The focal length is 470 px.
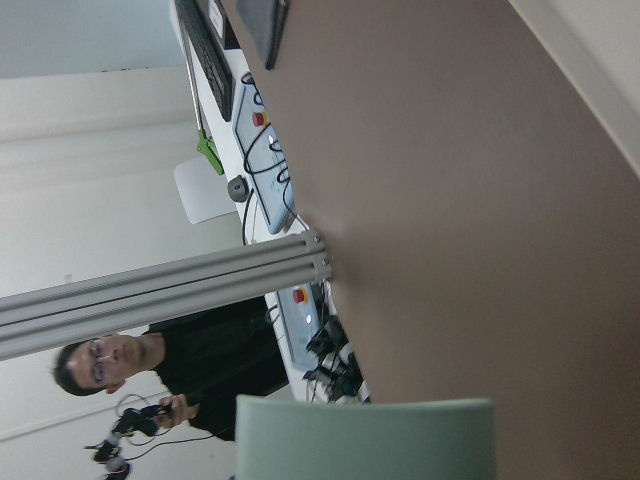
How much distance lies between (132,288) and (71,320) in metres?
0.071

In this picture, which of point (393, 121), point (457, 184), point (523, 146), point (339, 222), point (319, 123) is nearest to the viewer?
point (523, 146)

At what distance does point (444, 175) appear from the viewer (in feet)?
1.084

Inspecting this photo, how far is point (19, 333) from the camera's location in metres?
0.494

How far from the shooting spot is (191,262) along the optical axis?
56.2cm

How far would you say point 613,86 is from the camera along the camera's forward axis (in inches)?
8.84

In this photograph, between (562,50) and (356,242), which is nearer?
(562,50)

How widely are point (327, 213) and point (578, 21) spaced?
1.202 ft

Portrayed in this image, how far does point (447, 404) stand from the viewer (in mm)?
150

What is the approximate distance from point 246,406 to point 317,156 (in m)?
0.417

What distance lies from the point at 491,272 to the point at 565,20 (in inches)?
6.03

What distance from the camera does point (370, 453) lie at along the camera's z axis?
13.7 cm

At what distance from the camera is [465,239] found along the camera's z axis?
32.6 centimetres

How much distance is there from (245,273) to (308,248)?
0.085 m

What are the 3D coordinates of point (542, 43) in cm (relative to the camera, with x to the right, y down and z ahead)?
(11.6, -10.5, 24.3)

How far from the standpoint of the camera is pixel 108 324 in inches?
20.58

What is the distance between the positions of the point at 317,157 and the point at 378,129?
15.6 centimetres

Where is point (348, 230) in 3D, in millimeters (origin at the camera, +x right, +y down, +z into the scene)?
(31, -14, 525)

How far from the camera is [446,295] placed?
363 millimetres

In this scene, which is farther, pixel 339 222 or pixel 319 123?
pixel 339 222

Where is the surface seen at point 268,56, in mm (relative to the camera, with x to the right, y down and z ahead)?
(-63, -224, 559)

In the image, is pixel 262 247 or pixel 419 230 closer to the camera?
pixel 419 230

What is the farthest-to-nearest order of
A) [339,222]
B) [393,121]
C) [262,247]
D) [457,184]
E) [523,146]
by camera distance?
[262,247] > [339,222] > [393,121] > [457,184] > [523,146]
